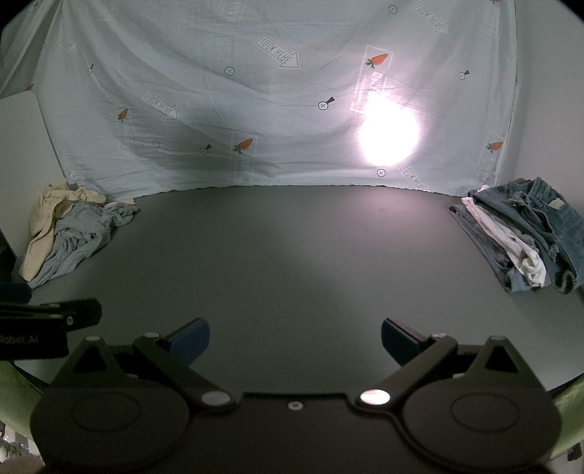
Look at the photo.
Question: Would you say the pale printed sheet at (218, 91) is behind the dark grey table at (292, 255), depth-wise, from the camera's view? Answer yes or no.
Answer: yes

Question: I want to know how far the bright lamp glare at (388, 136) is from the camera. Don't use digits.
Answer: seventy-four centimetres

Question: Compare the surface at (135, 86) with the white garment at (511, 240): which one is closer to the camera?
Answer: the white garment at (511, 240)

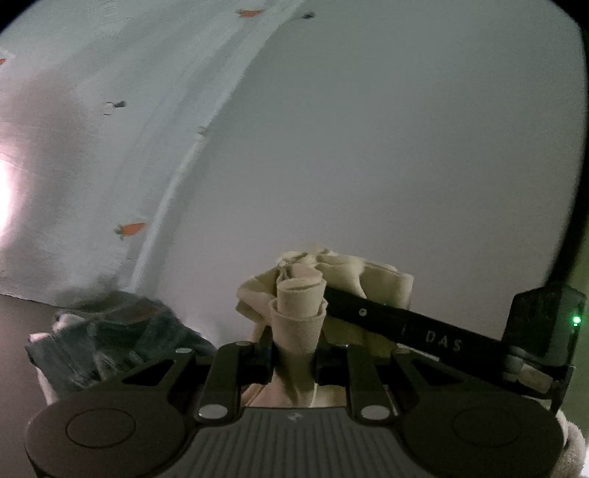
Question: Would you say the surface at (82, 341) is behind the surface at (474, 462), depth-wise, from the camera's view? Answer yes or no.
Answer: yes

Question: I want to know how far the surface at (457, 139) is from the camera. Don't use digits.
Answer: thirty centimetres

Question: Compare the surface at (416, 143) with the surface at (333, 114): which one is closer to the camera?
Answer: the surface at (416, 143)

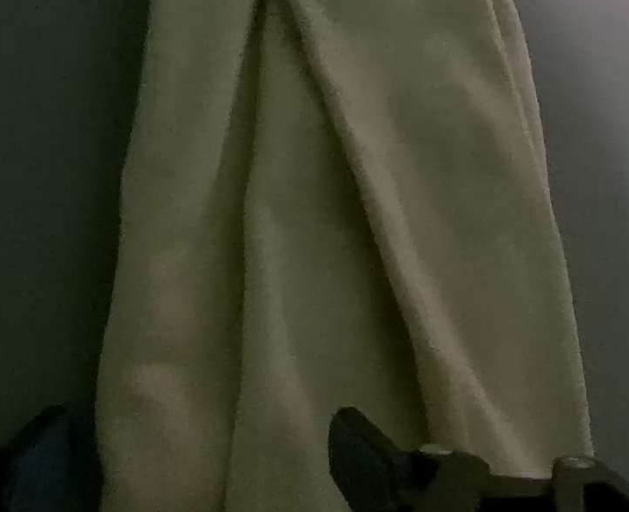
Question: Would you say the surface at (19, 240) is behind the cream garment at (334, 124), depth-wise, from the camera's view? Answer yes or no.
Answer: no

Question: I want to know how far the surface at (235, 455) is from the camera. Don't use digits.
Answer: fifteen centimetres

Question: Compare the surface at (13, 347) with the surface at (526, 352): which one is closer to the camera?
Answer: the surface at (13, 347)

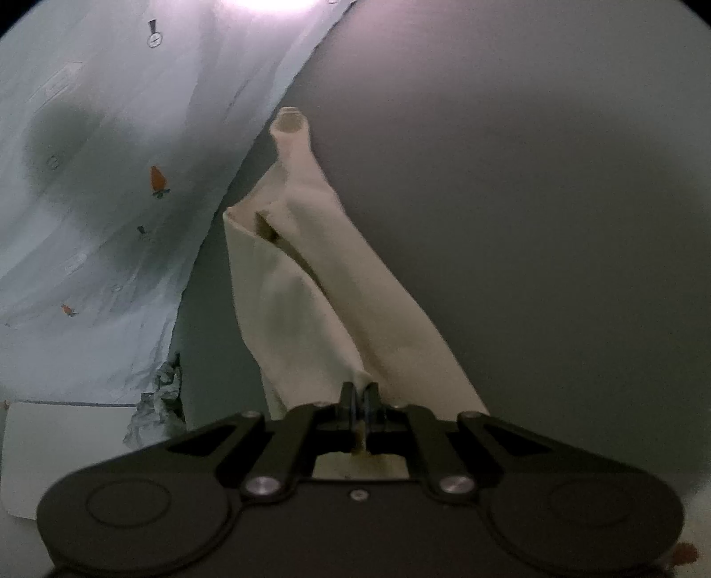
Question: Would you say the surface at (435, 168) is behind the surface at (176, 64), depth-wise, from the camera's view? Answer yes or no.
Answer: no

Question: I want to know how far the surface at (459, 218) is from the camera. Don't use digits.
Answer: seventeen centimetres

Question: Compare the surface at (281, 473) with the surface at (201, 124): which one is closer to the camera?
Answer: the surface at (281, 473)

